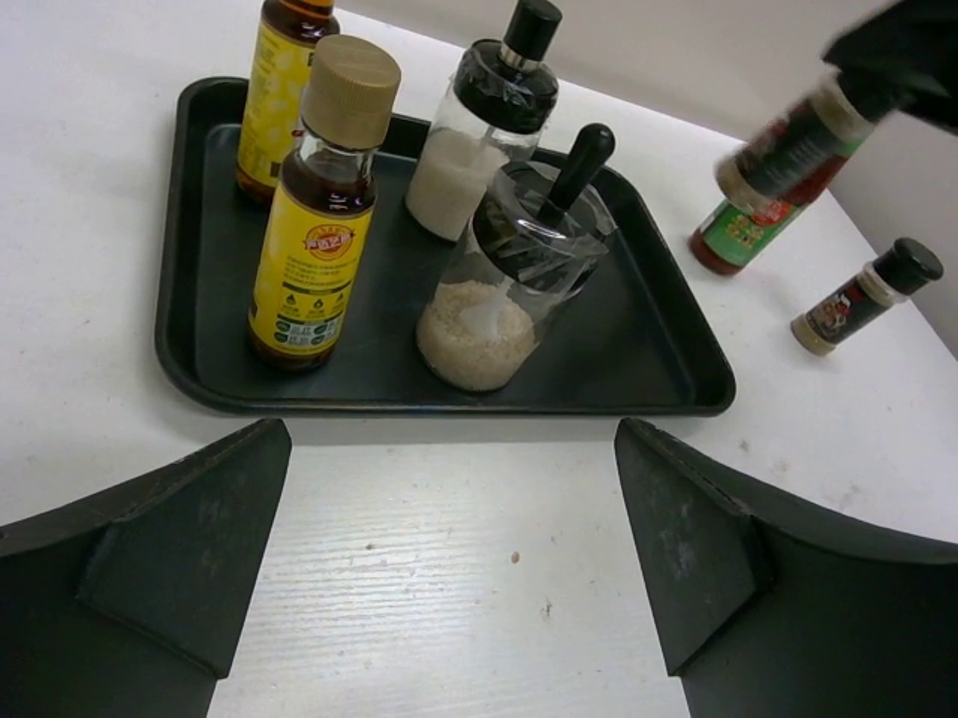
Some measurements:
Q1. how far away is the tan bottle cap from the camera in this shot
I need it in centimeters.
A1. 17.9 cm

Q2. The black tray or the slim yellow-labelled bottle at <321, 216>, which one's closer?
A2. the slim yellow-labelled bottle

Q3. Wider than 6 cm? I mean the tan bottle cap.
A3. no

Q4. Please work out how wide the slim yellow-labelled bottle at <321, 216> is. I need it in centimeters.
A4. 3.6 cm

